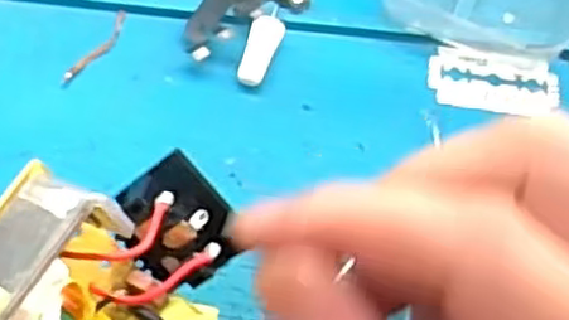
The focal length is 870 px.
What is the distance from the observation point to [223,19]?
292 mm

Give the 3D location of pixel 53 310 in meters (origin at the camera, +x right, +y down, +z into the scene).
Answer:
(-0.047, 0.031, 0.172)

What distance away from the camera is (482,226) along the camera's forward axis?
15.0 centimetres

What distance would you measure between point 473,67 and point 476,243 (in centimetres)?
16.9

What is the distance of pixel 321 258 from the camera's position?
0.524ft

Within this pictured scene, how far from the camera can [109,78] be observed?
28.0 centimetres

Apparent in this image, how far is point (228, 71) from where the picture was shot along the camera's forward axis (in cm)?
28.7

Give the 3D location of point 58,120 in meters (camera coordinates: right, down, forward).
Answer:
(-0.072, -0.013, 0.270)

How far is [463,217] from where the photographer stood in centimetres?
15.2

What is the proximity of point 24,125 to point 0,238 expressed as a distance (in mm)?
100

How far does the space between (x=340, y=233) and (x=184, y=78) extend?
0.456ft

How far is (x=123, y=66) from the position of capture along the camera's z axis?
0.927 ft

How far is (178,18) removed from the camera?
0.291 meters

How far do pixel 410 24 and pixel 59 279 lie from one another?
17.6 centimetres

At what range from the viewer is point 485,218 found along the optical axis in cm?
15.1

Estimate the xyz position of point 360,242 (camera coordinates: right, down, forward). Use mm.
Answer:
(13, 14, 157)
